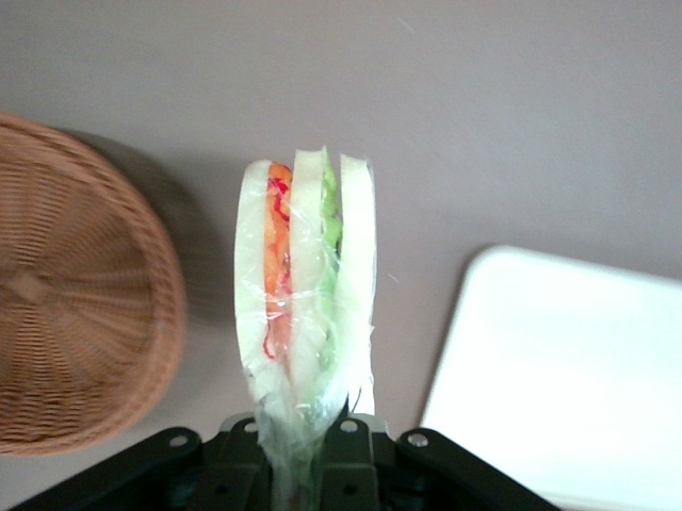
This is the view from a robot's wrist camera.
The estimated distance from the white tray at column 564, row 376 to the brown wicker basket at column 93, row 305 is 0.461 m.
